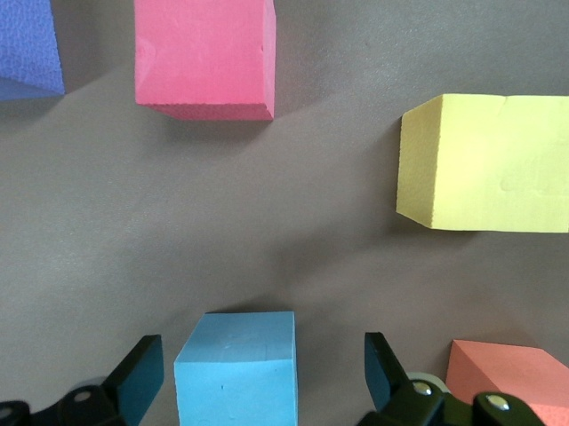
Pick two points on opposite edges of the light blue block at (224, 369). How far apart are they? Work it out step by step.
Real size: about 6.0 cm
Edges: (174, 371), (295, 368)
Size in pixels = sqrt((295 - 174)^2 + (371 - 368)^2) = 121 px
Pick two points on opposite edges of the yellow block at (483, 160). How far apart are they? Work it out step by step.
Real size: about 5.9 cm
Edges: (482, 229), (485, 95)
Size in pixels = sqrt((485 - 482)^2 + (229 - 95)^2) = 134 px
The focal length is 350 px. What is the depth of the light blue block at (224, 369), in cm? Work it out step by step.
Distance from the camera = focal length * real size / size in pixels = 350 * 6.0 / 121 = 17.4 cm
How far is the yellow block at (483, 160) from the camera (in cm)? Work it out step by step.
Distance from the camera = focal length * real size / size in pixels = 350 * 5.9 / 134 = 15.4 cm
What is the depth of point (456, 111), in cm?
14.9
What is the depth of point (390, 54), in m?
0.201
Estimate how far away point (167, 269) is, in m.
0.224
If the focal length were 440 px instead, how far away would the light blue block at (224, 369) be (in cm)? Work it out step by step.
Distance from the camera = focal length * real size / size in pixels = 440 * 6.0 / 121 = 21.8 cm
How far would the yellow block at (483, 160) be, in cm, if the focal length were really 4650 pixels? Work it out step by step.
Distance from the camera = focal length * real size / size in pixels = 4650 * 5.9 / 134 = 204.7 cm
